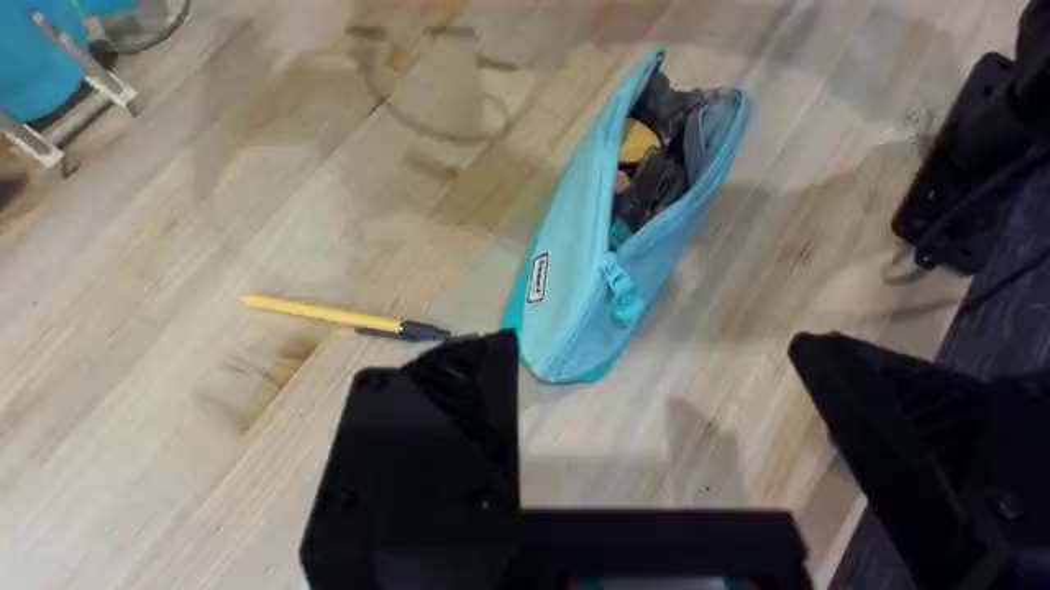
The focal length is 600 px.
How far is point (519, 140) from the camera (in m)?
0.47
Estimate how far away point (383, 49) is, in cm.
48.7
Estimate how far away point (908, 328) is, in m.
0.43
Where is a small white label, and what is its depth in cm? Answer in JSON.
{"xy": [542, 263], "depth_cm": 37.4}
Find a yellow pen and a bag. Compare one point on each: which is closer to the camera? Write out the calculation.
Yellow pen: at (410, 330), depth ≈ 40.5 cm
Bag: at (588, 285), depth ≈ 33.0 cm
Compare the depths: 33.0 < 40.5
Closer to the camera: bag
